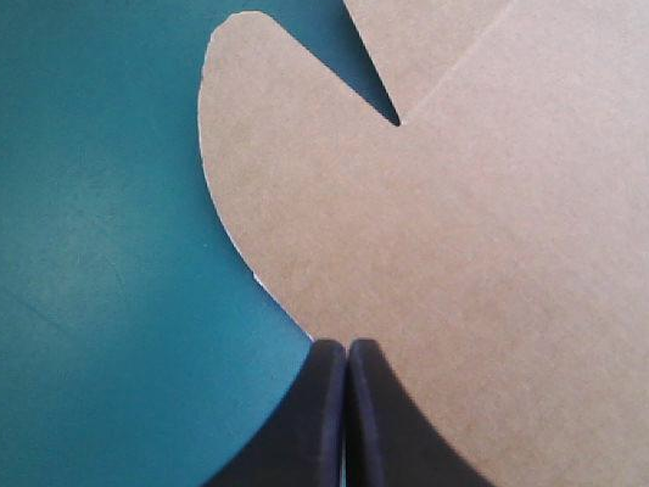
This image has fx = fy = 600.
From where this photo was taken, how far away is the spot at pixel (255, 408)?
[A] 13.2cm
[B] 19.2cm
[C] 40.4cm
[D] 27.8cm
[D] 27.8cm
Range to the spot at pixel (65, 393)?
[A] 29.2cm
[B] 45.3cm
[A] 29.2cm
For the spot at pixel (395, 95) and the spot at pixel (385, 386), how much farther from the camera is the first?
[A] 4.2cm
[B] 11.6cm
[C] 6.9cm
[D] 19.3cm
[D] 19.3cm
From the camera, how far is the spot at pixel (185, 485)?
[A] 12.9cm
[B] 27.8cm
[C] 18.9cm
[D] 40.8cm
[B] 27.8cm
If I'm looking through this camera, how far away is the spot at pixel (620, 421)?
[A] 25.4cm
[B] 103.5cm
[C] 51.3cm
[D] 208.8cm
[A] 25.4cm
